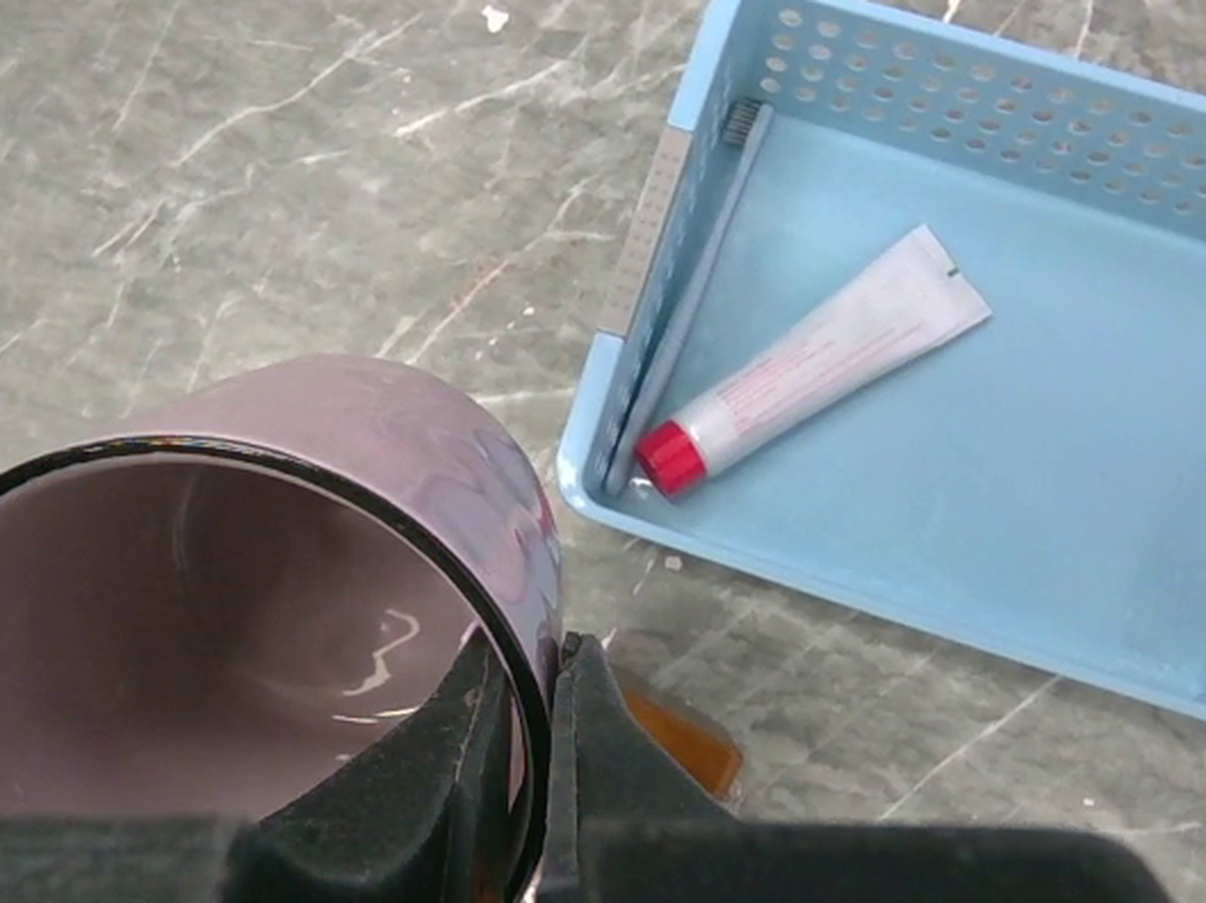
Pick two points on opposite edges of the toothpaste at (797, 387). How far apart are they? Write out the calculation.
Actual size ≈ 16.2 cm
Endpoints: (661, 490), (956, 269)
Size in pixels = √((956 − 661)² + (490 − 269)²) = 369 px
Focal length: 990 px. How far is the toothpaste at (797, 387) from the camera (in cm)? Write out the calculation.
Depth = focal length × actual size ÷ size in pixels = 990 × 16.2 ÷ 369 = 43.5 cm
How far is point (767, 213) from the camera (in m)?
0.43
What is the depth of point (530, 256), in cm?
44.2
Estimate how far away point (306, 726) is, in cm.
18.6
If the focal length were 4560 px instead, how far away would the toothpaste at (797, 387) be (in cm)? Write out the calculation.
Depth = focal length × actual size ÷ size in pixels = 4560 × 16.2 ÷ 369 = 200.2 cm
